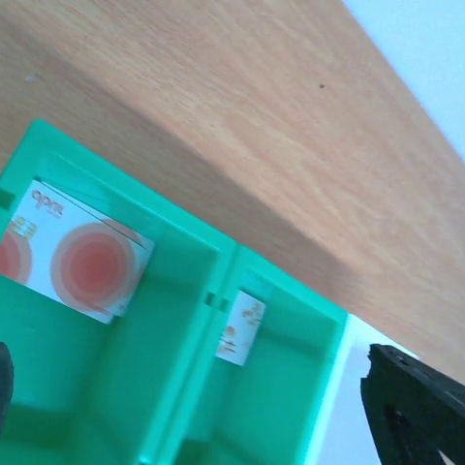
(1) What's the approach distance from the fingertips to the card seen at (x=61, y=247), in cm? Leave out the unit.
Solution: 12.5
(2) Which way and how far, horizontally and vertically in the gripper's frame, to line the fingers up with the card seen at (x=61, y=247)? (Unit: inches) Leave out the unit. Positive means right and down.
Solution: -3.0, 1.4
